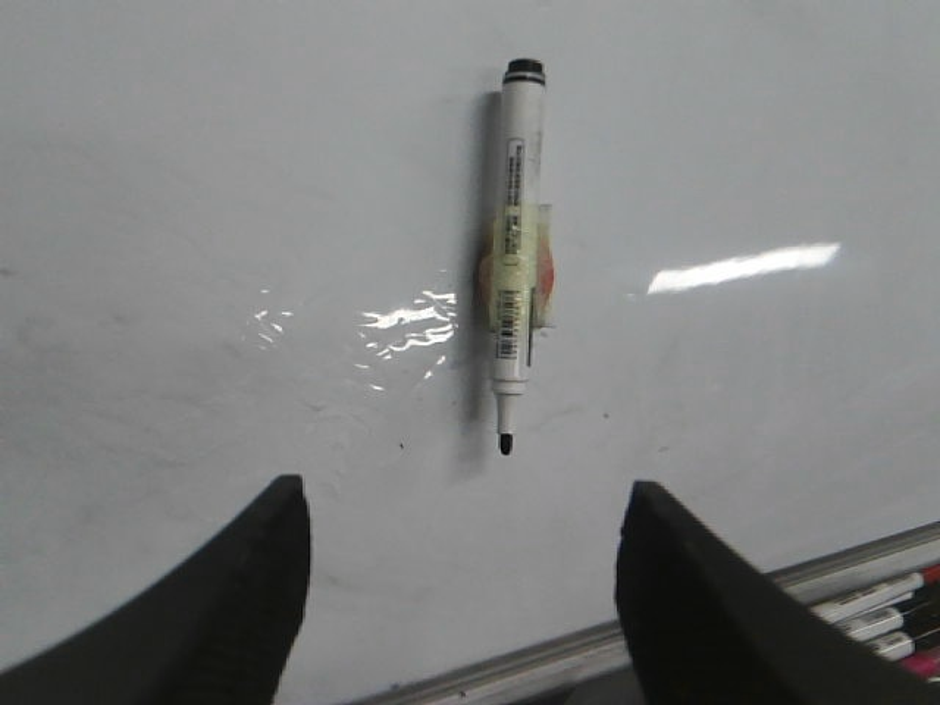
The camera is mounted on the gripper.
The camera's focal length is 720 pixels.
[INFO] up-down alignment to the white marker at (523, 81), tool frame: Up by 6 cm
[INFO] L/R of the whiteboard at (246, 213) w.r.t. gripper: Left
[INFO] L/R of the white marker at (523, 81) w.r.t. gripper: Right
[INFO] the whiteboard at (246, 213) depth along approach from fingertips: 14 cm
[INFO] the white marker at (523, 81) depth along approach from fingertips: 16 cm
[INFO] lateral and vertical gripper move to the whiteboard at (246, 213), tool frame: Left by 7 cm, up by 2 cm
